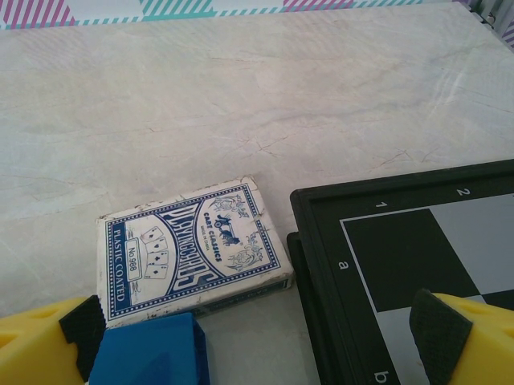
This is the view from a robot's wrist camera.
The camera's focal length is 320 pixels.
how far ahead along the gripper direction is the white-and-blue pack
About 0.061 m.
Quick one: fingertip distance to the blue block?
About 0.053 m.
Give the lateral move that would center the gripper on the white-and-blue pack.
Left: 0.032 m.
